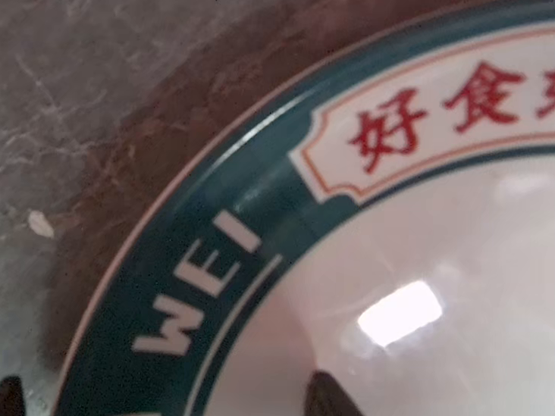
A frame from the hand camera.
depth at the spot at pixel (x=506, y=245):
10.9 centimeters
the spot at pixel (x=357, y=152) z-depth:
9.2 centimeters
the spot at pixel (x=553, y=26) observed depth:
8.8 centimeters
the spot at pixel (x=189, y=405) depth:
10.2 centimeters
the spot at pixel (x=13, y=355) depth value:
10.1 centimeters
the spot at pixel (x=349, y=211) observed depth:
9.8 centimeters
